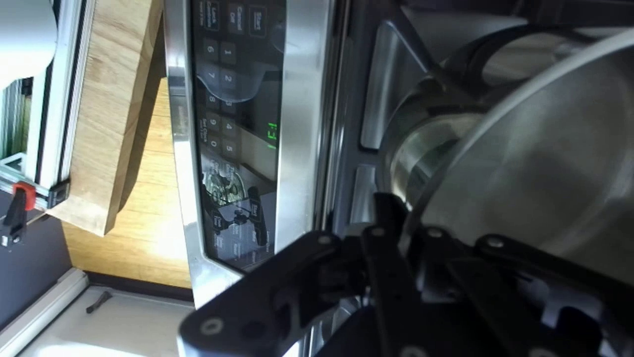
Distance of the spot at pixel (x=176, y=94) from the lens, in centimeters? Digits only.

30.5

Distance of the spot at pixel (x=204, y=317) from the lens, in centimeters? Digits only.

8.7

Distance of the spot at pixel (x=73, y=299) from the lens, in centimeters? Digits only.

155.6

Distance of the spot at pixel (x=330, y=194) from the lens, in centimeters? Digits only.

28.2

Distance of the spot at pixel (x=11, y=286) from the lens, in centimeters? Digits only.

127.6

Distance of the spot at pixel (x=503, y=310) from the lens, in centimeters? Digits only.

8.3

